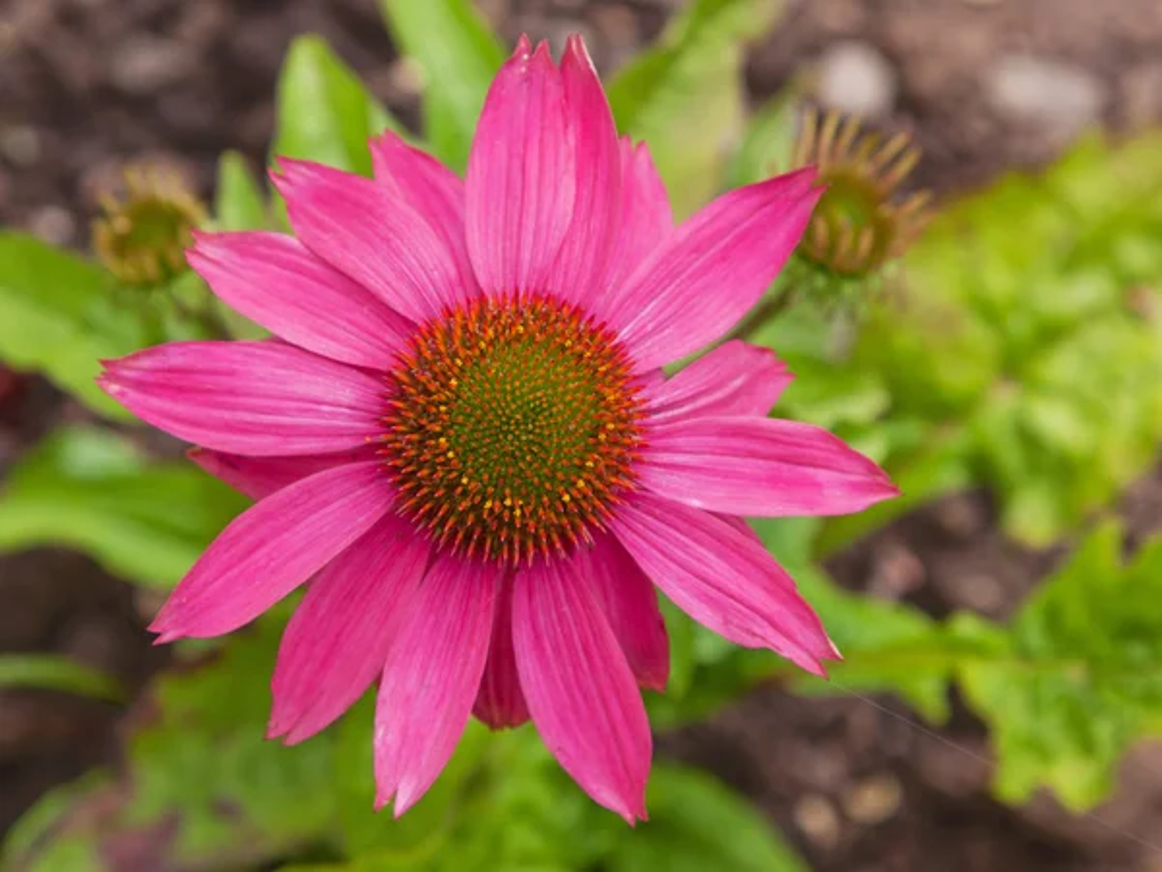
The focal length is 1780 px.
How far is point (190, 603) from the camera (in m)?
0.235
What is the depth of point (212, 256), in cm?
24.4
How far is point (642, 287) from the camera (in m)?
0.260
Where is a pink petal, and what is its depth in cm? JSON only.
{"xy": [248, 398], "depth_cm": 24.3}
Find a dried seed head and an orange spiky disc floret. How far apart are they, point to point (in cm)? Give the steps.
Dried seed head: pixel (858, 194), depth ≈ 28.9 cm
Orange spiky disc floret: pixel (512, 427), depth ≈ 25.3 cm
Difference in the image plane ≈ 6.7 cm
Depth difference = 28.9 − 25.3 = 3.6 cm
Total distance = √(difference in the image plane² + depth difference²) = √(6.7² + 3.6²) = 7.6 cm
